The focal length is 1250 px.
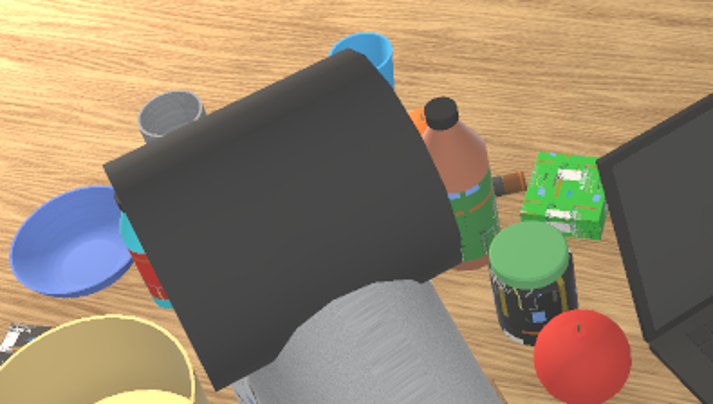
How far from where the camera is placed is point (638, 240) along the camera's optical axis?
1061 mm

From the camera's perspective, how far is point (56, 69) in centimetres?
157.6

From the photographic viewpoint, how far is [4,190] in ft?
4.728

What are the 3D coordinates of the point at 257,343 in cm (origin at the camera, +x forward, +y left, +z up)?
(45.1, 3.6, -5.1)

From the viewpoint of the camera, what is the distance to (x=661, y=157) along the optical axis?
3.399ft

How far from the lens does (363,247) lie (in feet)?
1.475

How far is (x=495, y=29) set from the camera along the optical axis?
4.792 ft

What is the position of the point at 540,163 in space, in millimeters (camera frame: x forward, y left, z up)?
(1264, -186, 39)

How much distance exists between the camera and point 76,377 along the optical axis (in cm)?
117.2

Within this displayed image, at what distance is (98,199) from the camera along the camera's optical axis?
1.353 m

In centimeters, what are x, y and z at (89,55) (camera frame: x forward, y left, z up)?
(158.3, 33.8, 18.6)

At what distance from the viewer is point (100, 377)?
1.183 m
